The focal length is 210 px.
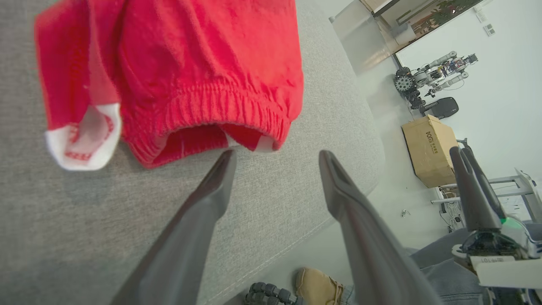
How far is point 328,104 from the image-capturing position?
32.2 cm

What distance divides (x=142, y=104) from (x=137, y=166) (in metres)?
0.046

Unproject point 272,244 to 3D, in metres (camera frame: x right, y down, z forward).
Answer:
(0.002, 0.092, 0.192)

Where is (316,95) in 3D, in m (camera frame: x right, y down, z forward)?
(0.065, -0.073, 0.300)

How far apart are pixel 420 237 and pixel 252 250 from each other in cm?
179.7

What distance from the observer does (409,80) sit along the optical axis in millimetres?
2725

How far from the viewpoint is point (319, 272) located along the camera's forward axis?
2.088 feet

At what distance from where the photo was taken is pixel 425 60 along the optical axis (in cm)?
318.3

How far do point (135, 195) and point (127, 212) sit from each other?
0.033 ft

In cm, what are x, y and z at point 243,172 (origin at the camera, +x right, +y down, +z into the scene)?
(-2.3, 2.2, 17.6)

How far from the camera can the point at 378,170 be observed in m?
0.419

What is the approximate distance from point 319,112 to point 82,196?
26.2 cm

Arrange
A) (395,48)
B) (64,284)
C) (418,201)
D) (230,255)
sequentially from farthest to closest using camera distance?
(395,48)
(418,201)
(230,255)
(64,284)

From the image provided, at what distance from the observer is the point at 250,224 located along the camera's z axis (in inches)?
6.87

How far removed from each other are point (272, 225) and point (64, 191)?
0.150 meters

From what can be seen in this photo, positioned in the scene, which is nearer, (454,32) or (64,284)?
(64,284)

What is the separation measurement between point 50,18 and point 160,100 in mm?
44

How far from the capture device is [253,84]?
10.1 centimetres

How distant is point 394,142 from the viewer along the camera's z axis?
1.874 metres

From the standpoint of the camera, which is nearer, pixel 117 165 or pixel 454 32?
pixel 117 165

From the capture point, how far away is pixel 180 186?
5.39 inches

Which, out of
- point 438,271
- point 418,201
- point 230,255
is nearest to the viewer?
point 230,255

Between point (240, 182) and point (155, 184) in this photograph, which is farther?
point (240, 182)
